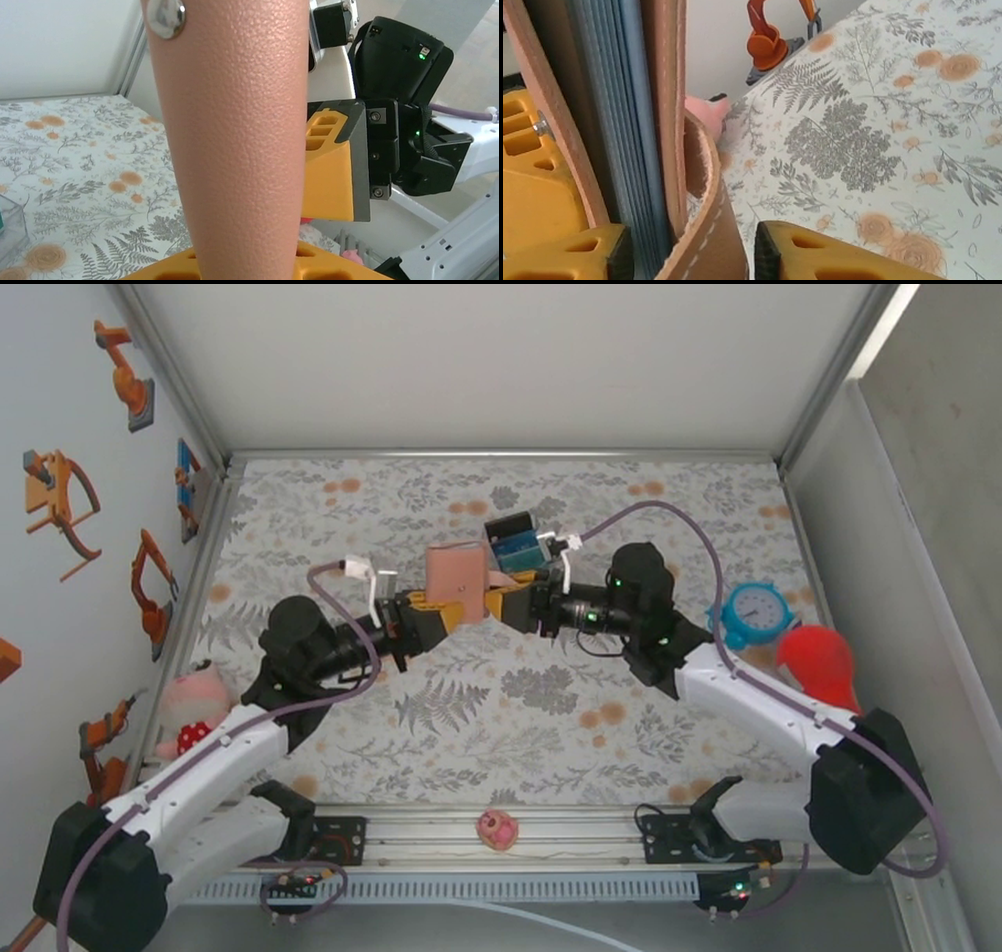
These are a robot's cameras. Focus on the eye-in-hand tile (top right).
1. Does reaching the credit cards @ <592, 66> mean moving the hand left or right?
Left.
